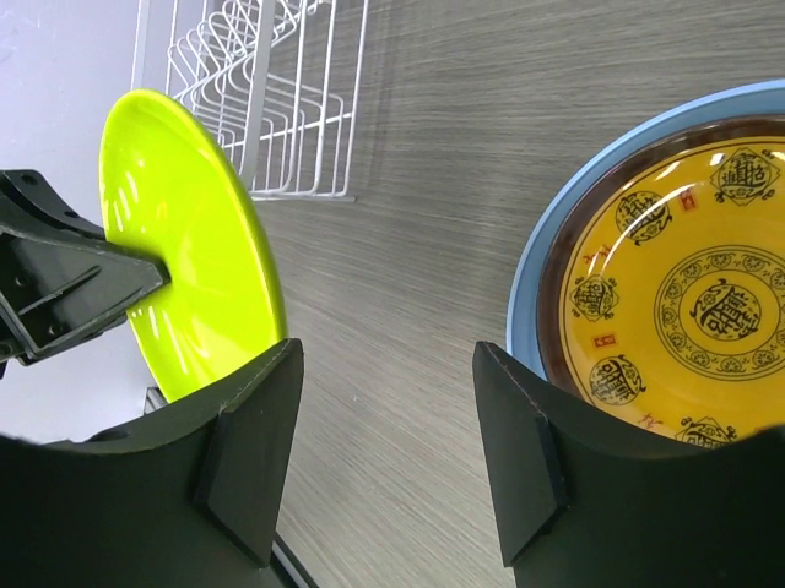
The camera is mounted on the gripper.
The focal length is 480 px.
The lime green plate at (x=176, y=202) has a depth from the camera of twenty-one centimetres.
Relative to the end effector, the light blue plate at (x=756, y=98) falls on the right.
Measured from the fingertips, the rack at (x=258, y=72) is twenty-five centimetres away.
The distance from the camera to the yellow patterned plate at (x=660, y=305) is twenty-one centimetres.
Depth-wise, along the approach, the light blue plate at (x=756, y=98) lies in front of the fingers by nine centimetres.
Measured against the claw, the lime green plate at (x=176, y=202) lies left.
